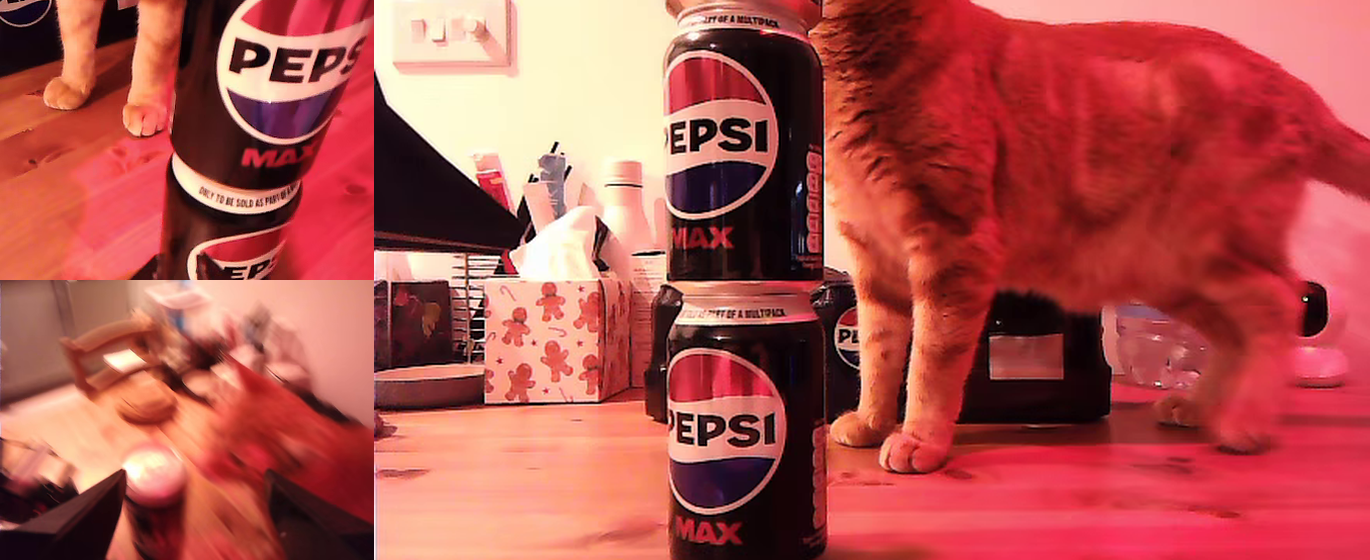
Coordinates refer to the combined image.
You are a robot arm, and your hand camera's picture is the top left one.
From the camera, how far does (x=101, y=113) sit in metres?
0.408

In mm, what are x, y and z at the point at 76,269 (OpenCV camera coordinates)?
(-70, 81, 281)

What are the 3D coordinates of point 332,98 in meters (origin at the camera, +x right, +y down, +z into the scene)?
(0.048, -0.013, 0.155)

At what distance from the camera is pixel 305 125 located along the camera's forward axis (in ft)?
0.516

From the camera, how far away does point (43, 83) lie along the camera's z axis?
17.17 inches

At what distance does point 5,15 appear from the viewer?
409mm

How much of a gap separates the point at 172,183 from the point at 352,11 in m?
0.104

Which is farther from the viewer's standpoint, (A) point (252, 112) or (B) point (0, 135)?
(B) point (0, 135)

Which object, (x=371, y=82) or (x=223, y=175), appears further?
(x=371, y=82)

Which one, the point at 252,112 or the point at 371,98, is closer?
the point at 252,112

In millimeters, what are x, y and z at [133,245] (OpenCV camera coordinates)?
(-36, 71, 299)

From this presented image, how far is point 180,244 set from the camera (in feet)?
0.705

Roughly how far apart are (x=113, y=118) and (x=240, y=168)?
0.828 feet

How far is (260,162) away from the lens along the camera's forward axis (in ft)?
0.542

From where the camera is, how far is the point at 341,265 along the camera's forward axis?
0.305 m

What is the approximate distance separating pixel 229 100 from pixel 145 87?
0.760 ft

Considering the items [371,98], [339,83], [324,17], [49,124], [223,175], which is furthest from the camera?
[371,98]

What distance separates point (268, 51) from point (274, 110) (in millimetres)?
21

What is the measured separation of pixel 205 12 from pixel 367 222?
25.3 cm

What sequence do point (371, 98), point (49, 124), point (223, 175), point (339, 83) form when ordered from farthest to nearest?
point (371, 98) > point (49, 124) > point (223, 175) > point (339, 83)

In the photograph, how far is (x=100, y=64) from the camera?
0.472 metres

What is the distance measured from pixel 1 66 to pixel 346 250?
1.108 ft

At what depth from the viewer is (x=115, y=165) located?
1.174ft
